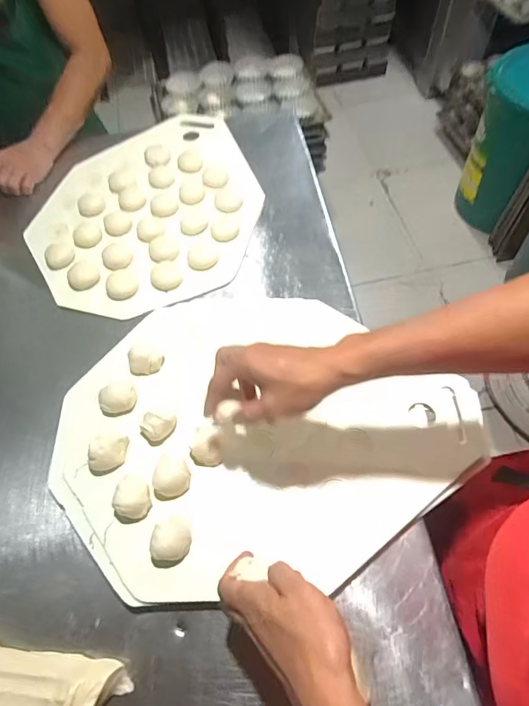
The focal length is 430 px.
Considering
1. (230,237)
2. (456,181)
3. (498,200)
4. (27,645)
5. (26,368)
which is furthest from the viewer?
(456,181)

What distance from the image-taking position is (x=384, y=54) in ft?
7.16

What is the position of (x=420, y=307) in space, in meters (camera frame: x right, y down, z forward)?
(0.614, -0.178, 1.676)

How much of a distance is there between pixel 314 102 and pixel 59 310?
0.89m

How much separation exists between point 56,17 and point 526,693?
3.995 ft

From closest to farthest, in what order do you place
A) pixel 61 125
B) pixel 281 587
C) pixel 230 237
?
pixel 281 587
pixel 230 237
pixel 61 125

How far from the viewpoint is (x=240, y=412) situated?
0.46 meters

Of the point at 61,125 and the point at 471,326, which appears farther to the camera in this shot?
the point at 61,125

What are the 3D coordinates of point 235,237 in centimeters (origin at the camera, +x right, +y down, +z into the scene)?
(-5.0, -19.7, 72.9)

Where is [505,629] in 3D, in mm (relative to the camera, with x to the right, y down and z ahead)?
(180, 206, 317)

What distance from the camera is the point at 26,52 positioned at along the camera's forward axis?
0.83 m

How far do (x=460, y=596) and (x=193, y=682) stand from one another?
344mm

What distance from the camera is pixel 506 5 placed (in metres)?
1.54

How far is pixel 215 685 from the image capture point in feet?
1.45

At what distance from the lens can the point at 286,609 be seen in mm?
330

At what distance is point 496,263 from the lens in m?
1.65

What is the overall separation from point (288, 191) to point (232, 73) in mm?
702

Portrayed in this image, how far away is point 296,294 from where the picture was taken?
2.253 feet

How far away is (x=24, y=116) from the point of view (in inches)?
36.11

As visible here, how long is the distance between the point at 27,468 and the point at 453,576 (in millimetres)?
587

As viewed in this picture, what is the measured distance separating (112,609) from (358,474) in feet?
1.05

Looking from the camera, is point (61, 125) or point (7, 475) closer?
point (7, 475)

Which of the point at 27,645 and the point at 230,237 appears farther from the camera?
the point at 230,237
